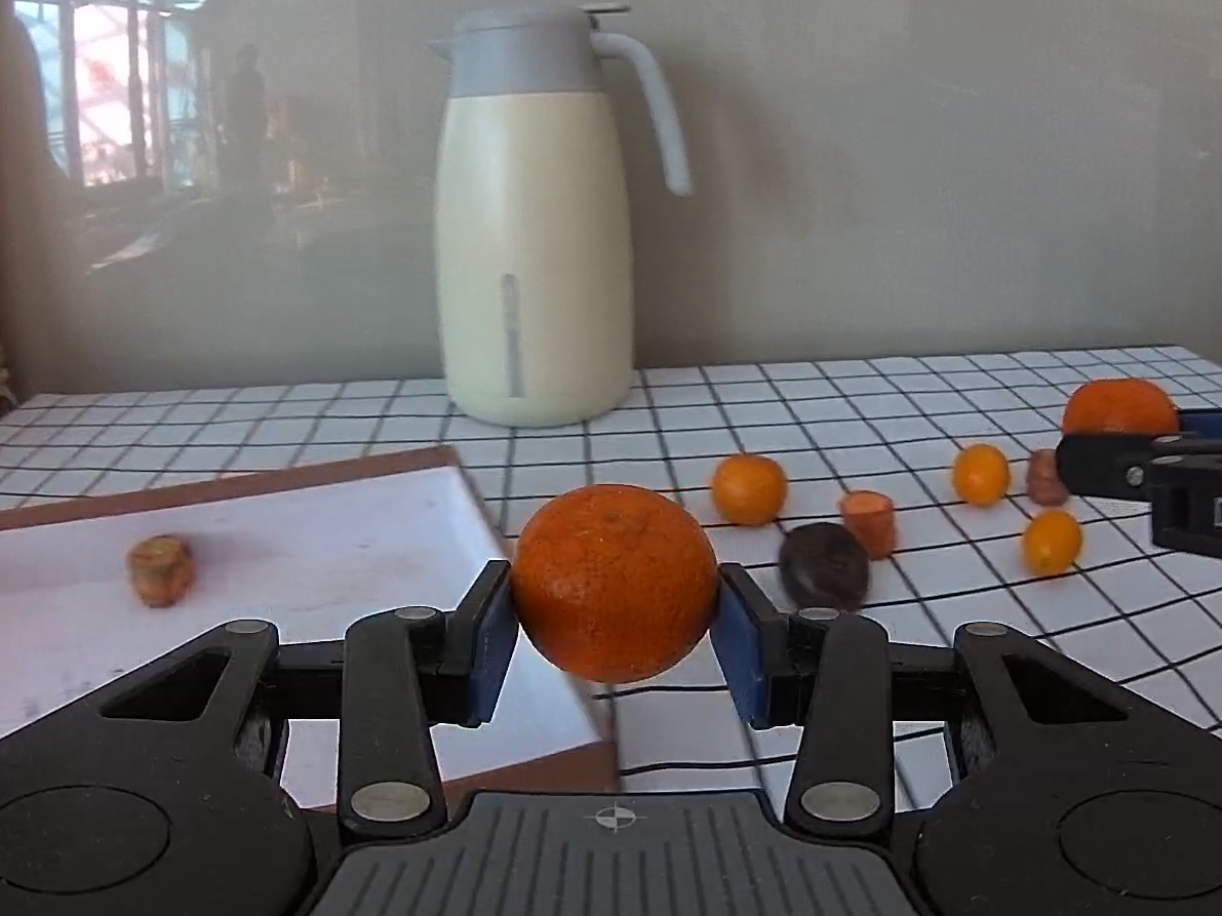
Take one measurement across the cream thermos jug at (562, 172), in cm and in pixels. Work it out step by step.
True size: about 26.8 cm
Endpoints: (561, 6), (565, 423)
Size in the image = sqrt((565 - 561)^2 + (423 - 6)^2) = 417 px
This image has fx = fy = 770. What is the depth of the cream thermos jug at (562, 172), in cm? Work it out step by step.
Distance from the camera = focal length * true size / size in the image = 770 * 26.8 / 417 = 49.5 cm
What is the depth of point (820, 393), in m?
0.55
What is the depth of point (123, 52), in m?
0.52
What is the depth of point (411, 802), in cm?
6.1
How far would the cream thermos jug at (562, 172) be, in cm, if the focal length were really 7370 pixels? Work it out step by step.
Distance from the camera = focal length * true size / size in the image = 7370 * 26.8 / 417 = 473.7 cm
